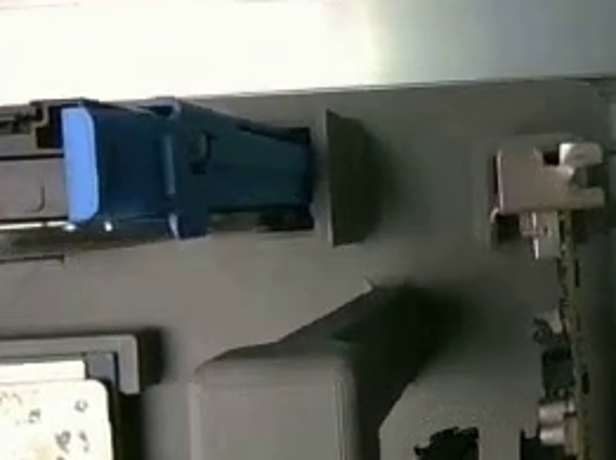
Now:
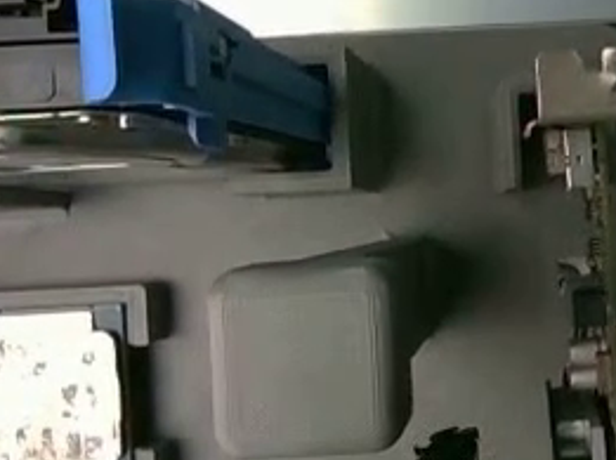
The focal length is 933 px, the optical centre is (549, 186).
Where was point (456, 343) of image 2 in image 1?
[440, 382]
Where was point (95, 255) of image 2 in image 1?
[88, 304]
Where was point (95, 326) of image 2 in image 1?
[88, 374]
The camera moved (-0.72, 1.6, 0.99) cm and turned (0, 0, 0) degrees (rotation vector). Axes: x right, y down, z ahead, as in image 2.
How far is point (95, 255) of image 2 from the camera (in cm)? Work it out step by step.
Same point in image 1: (88, 304)
Lens distortion: small
With the camera's turn undone = (88, 304) rotated by (0, 0, 0) degrees = (88, 304)
Disparity in y = 304 - 255 = 49 px
Pixels from centre = 304 - 186 = 118 px
Depth = (focal length × move down - pixels from centre × move ahead) / disparity = (933 × 1.6 - 118 × 0.99) / 49 = (1492.8 - 116.82) / 49 = 1375.98 / 49 = 28.1 cm
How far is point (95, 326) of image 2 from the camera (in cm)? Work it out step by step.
Same point in image 1: (88, 374)
Lens distortion: small
With the camera's turn undone = (88, 374) rotated by (0, 0, 0) degrees = (88, 374)
Disparity in y = 374 - 326 = 48 px
Pixels from centre = 374 - 186 = 188 px
Depth = (focal length × move down - pixels from centre × move ahead) / disparity = (933 × 1.6 - 188 × 0.99) / 48 = (1492.8 - 186.12) / 48 = 1306.68 / 48 = 27.2 cm
